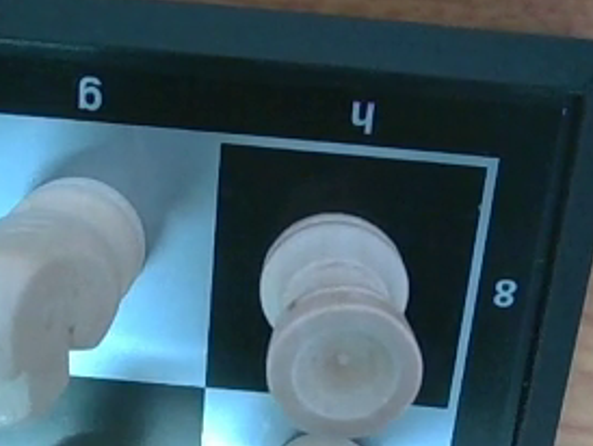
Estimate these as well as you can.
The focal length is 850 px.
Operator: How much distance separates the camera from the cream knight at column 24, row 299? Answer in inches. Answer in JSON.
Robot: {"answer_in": 2.7}
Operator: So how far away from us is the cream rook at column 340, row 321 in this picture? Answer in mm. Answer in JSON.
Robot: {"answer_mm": 74}
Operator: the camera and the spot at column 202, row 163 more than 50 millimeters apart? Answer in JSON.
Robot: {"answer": true}
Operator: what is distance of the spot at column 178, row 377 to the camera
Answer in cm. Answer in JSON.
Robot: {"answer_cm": 10.8}
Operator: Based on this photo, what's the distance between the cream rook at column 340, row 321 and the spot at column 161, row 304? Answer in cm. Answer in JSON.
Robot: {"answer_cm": 3.8}
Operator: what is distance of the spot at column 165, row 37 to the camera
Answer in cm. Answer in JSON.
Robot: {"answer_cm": 9.9}
